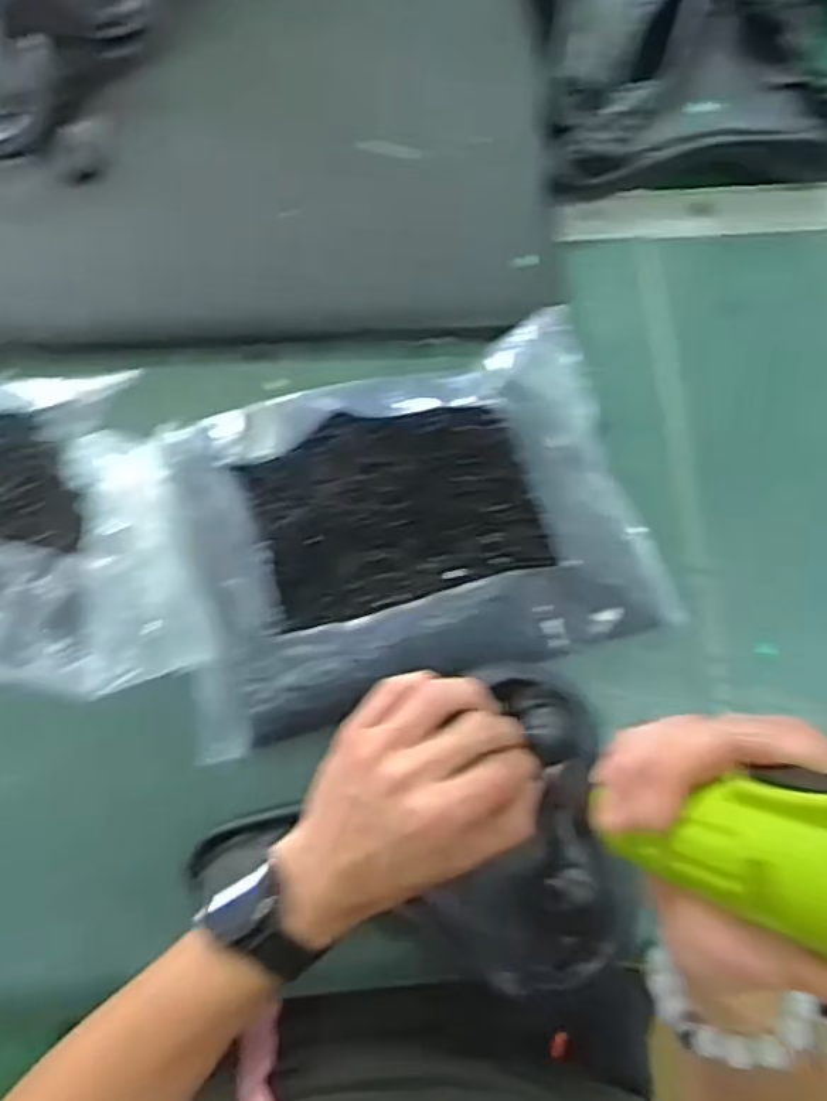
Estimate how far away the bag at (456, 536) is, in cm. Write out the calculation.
Endpoints: (194, 693), (660, 552)
Physical size ≈ 32.3 cm
Size in pixels = √((660 − 194)² + (693 − 552)²) = 487 px
Focal length ≈ 810 px
Depth = focal length × physical size ÷ size in pixels = 810 × 32.3 ÷ 487 = 53.7 cm
